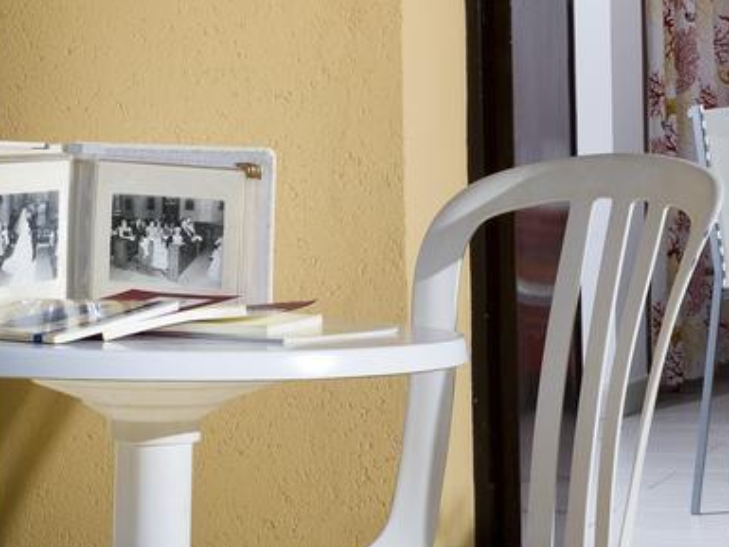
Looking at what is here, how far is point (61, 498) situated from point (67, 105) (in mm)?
489

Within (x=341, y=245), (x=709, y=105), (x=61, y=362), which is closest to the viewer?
(x=61, y=362)

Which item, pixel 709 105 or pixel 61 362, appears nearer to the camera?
pixel 61 362

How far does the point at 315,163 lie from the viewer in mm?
2373

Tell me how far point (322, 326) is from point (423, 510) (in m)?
0.31

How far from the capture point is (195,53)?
243cm

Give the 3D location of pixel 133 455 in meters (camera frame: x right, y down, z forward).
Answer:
(-0.21, 0.16, 1.82)

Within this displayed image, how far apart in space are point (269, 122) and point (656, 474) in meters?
2.29

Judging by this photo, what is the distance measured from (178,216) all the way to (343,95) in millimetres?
555

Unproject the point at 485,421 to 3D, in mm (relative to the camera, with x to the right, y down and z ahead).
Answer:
(153, 186, 2495)

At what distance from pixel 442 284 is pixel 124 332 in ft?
1.60

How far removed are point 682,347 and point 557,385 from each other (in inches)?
158

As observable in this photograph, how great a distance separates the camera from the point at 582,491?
193 centimetres

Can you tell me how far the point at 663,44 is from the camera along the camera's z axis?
19.2 feet

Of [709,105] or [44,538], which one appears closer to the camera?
[44,538]

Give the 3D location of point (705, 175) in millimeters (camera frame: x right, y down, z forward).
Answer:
(316, -91, 1814)

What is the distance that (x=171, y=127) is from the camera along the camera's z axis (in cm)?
245

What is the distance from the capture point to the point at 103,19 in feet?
8.09

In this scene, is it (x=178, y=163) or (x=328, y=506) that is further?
(x=328, y=506)

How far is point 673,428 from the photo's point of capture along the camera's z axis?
5197 millimetres

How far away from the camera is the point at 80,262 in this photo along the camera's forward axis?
189 cm

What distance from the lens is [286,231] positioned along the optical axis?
239 centimetres

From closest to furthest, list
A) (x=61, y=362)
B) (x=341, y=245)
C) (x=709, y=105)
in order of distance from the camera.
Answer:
1. (x=61, y=362)
2. (x=341, y=245)
3. (x=709, y=105)
